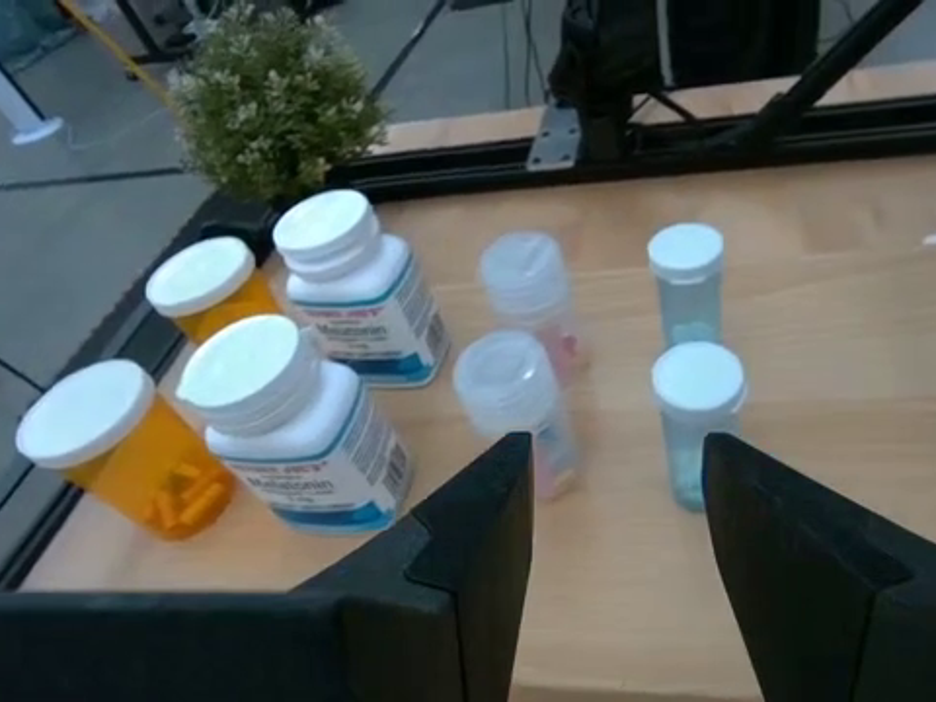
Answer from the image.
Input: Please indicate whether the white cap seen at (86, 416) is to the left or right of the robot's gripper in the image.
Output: Left
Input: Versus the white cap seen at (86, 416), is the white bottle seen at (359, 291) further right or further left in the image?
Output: Right
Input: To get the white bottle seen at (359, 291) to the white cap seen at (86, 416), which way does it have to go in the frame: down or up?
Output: Down
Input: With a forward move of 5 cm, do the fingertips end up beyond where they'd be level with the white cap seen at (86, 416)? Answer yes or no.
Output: No
